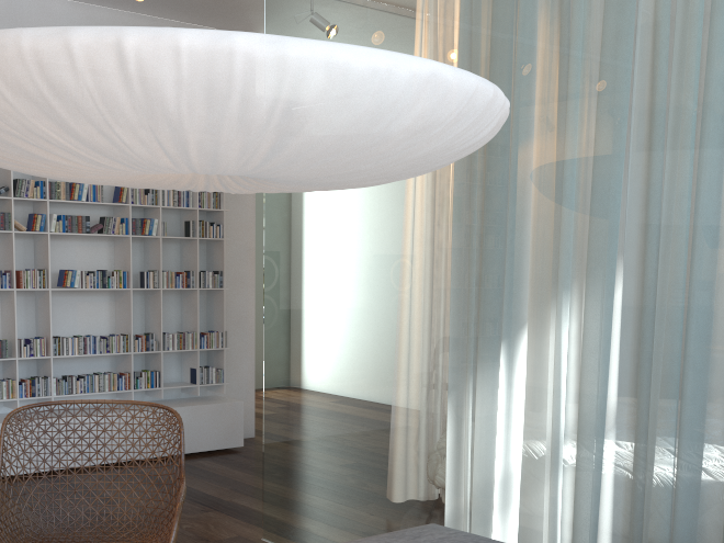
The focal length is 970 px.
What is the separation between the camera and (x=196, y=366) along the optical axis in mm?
6377

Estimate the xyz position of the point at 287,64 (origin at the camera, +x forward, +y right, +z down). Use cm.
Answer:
(174, -13, -36)

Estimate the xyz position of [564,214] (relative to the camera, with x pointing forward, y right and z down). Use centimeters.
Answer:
(302, 62, -17)

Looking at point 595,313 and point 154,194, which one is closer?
point 595,313

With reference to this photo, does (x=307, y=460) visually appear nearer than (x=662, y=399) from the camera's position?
No

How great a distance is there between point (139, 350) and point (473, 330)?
3.33m

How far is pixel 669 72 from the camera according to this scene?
9.02ft

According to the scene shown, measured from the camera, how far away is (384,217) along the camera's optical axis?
368cm

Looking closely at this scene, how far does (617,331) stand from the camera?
286cm

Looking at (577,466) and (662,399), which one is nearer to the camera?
(662,399)

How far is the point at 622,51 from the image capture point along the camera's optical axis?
2.87 m

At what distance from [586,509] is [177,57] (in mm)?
1922

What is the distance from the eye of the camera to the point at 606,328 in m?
2.89

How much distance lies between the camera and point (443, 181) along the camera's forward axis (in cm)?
344

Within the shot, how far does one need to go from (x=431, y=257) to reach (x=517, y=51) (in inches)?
29.6

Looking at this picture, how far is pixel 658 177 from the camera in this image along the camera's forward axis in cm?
276

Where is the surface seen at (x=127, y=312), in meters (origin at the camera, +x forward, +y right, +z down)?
(6.10, -1.46, 0.26)

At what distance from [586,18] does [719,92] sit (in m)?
0.52

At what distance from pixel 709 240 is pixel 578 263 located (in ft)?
1.44

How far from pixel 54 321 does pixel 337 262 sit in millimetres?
2768

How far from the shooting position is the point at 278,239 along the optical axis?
4.22m

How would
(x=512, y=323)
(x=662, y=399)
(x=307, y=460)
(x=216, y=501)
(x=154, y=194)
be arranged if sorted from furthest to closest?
(x=154, y=194)
(x=216, y=501)
(x=307, y=460)
(x=512, y=323)
(x=662, y=399)

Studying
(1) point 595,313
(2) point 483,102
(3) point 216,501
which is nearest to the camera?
(2) point 483,102
